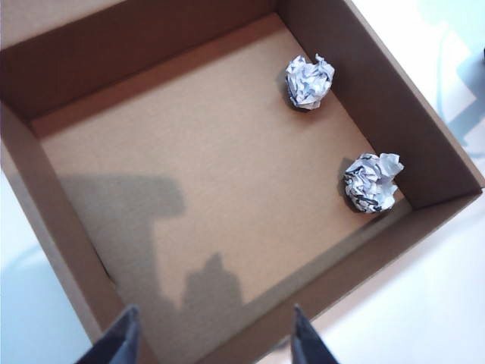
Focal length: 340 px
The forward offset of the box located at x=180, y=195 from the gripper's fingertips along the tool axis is 5.1 inches.
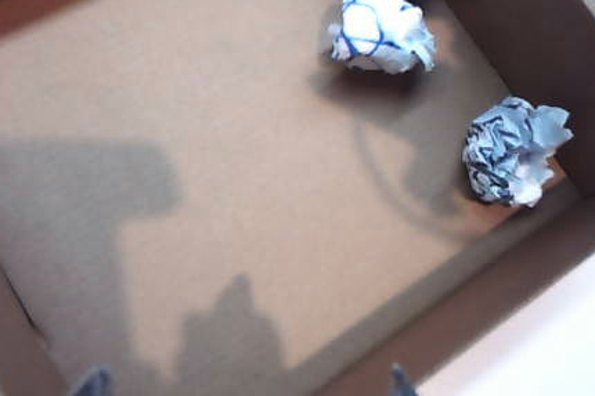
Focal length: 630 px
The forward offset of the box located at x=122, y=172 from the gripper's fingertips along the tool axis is 5.0 inches.
